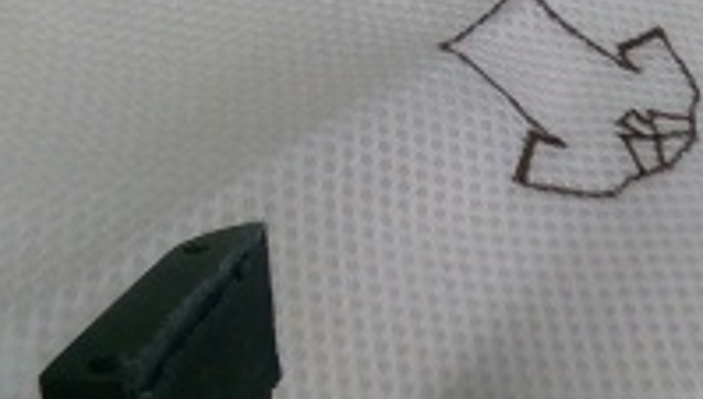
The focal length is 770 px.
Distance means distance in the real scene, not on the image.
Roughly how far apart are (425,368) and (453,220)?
3.5cm

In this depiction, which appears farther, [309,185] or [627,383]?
[309,185]

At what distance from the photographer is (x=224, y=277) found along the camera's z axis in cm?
8.9

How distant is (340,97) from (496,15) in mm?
47

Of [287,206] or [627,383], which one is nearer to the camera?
[627,383]

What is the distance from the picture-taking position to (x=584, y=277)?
6.66 inches

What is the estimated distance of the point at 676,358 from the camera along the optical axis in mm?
160

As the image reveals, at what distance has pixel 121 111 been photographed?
190mm

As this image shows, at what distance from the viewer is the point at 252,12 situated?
0.664ft

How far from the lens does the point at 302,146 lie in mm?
184

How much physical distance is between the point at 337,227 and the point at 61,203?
0.059 m

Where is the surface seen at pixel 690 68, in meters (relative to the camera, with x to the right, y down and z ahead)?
(0.091, -0.036, 0.196)

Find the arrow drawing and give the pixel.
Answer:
[584,107]

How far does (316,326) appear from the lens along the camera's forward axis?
165 millimetres

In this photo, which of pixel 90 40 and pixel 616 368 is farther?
pixel 90 40

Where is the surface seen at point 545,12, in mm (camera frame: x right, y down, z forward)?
(52, -50, 199)

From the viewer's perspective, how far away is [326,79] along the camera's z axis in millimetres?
192

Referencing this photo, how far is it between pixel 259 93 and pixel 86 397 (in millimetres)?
129
